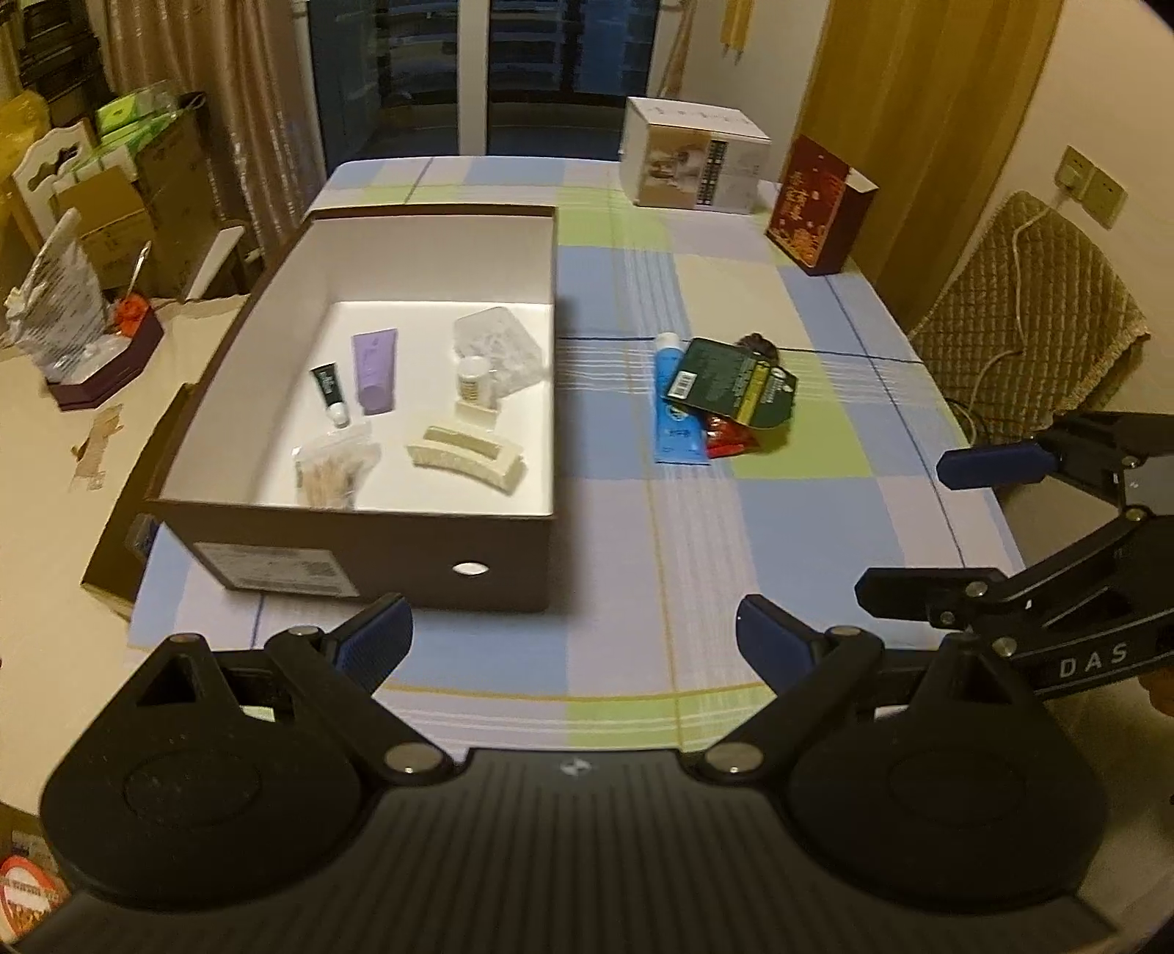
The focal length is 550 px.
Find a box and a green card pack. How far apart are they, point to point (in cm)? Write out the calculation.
Box: at (682, 153), depth: about 58.0 cm
Green card pack: at (723, 379), depth: about 44.0 cm
Difference in the image plane: about 32.2 cm
Depth difference = 58.0 - 44.0 = 14.0 cm
Total distance = sqrt(difference in the image plane^2 + depth difference^2) = sqrt(32.2^2 + 14.0^2) = 35.1 cm
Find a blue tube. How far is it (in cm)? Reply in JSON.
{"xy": [679, 428], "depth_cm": 43.2}
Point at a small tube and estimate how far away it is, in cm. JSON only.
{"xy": [328, 376], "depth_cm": 40.9}
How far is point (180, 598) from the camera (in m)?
0.29
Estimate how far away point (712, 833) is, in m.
0.05
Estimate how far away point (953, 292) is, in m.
0.88
